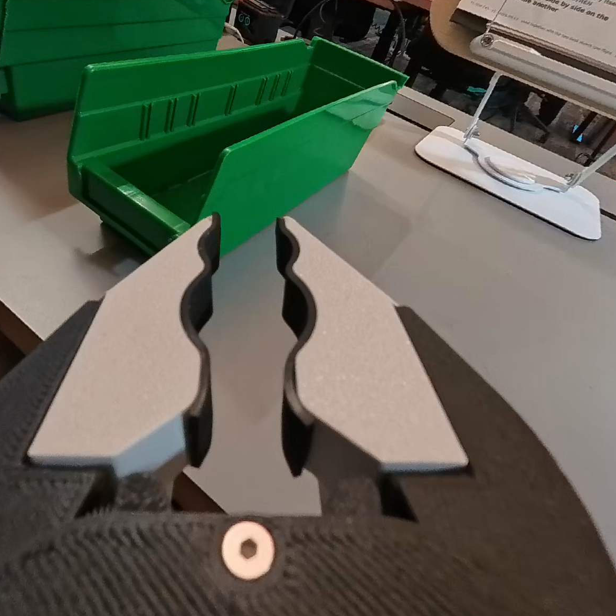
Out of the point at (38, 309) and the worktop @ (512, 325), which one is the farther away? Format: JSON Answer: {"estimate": "worktop @ (512, 325)"}
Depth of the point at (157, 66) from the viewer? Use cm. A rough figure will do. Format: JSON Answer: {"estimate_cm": 24}
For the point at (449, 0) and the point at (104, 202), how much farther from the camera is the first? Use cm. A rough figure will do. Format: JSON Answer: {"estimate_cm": 20}
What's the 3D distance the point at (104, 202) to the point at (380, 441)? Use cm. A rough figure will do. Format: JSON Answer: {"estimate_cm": 23}
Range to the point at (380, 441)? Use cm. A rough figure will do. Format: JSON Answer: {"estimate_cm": 7}
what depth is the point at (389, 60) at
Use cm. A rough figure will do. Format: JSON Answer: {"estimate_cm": 258}
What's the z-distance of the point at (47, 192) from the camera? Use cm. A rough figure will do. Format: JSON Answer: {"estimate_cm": 27}
